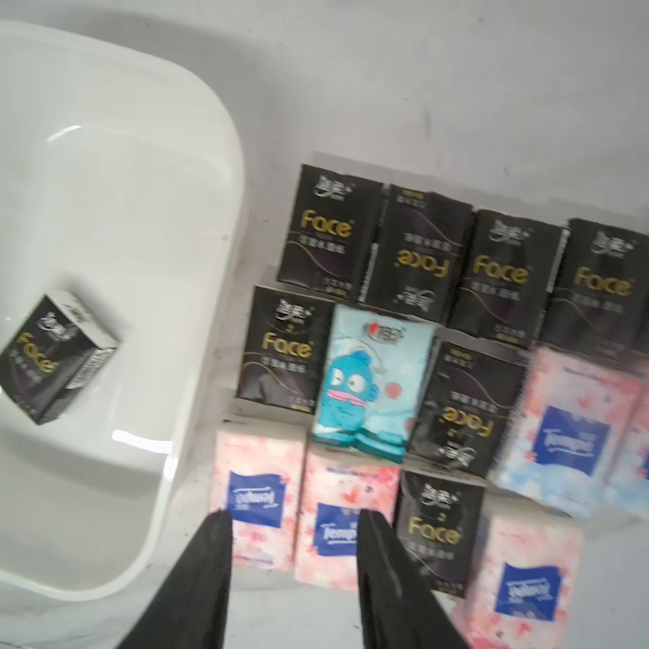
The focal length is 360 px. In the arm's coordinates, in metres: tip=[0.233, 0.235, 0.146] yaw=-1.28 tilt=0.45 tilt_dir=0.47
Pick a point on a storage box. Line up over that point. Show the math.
Storage box: pixel (70, 47)
Going straight down, the gripper lands at: (314, 419)
Gap right in the picture ≈ -0.110 m
Gap up in the picture ≈ 0.166 m
Picture right, in the arm's axes = (cos(yaw), sin(yaw)) = (cos(-1.28), sin(-1.28)) = (0.287, -0.958)
Picture up, in the arm's axes = (-sin(yaw), cos(yaw)) = (0.958, 0.287)
Move = gap right × picture right + gap up × picture up = -0.110 × (0.287, -0.958) + 0.166 × (0.958, 0.287) = (0.127, 0.153) m
Target = tip + move = (0.233, 0.235) + (0.127, 0.153) = (0.360, 0.388) m
Length of the move = √(0.127² + 0.153²) = 0.199 m
Lined up to begin with (within 0.02 m)? 0.199 ≥ 0.02, so no
